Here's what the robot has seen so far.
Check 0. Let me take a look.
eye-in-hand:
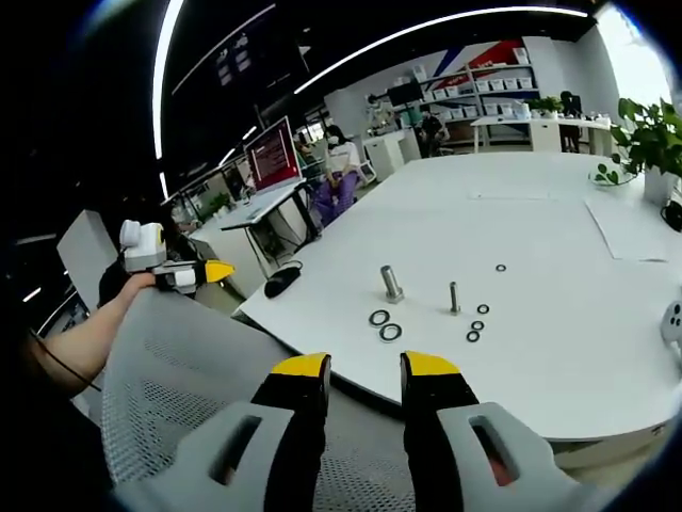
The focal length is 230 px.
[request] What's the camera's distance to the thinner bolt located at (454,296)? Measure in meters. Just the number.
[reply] 0.293
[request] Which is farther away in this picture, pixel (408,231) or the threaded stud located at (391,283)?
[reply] pixel (408,231)
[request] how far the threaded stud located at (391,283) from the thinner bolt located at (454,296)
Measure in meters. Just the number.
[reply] 0.108
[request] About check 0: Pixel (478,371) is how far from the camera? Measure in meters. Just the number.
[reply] 0.223
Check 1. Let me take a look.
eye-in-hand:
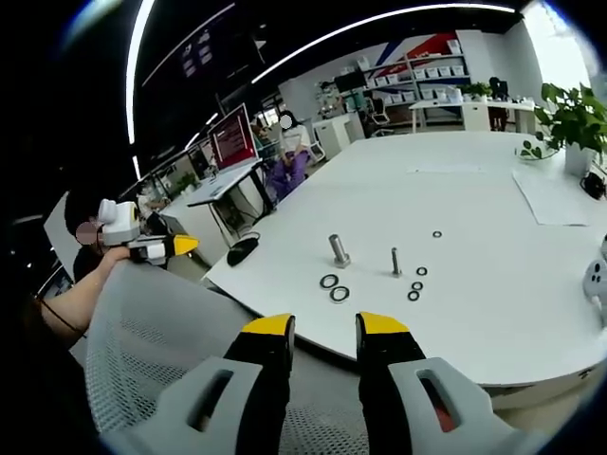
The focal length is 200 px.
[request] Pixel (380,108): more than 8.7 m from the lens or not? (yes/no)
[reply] no
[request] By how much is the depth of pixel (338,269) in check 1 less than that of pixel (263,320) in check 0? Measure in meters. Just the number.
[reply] 0.091
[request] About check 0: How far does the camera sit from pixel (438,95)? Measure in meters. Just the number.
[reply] 4.145
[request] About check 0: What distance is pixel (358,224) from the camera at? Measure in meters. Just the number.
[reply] 0.720
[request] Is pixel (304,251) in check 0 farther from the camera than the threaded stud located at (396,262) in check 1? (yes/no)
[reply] yes
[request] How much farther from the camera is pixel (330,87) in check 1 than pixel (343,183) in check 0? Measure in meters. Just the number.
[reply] 2.024
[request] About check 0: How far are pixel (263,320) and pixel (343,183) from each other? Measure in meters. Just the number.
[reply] 2.074
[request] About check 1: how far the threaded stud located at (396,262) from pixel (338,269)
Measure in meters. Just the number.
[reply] 0.125
